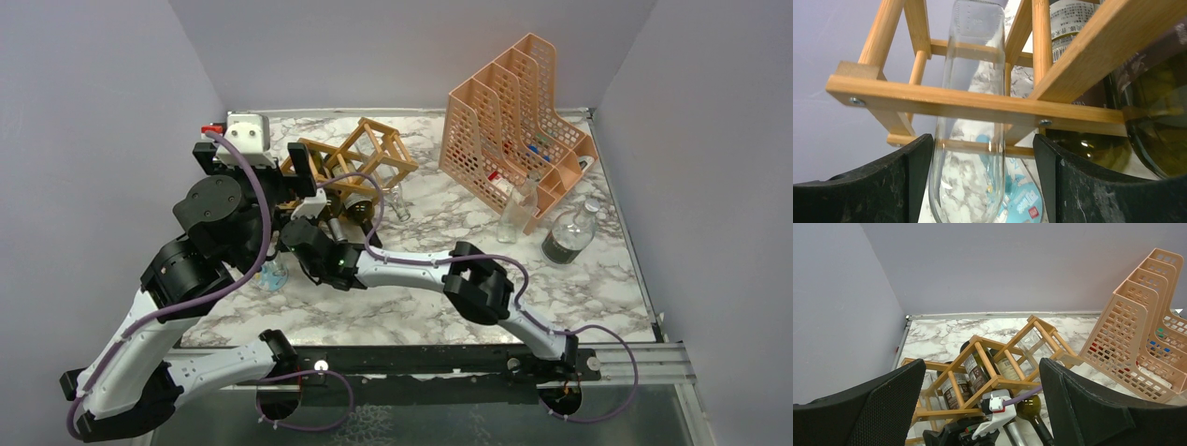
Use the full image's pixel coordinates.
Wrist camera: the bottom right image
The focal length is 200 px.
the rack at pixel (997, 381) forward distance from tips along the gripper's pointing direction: 4 inches.
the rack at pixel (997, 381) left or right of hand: Right.
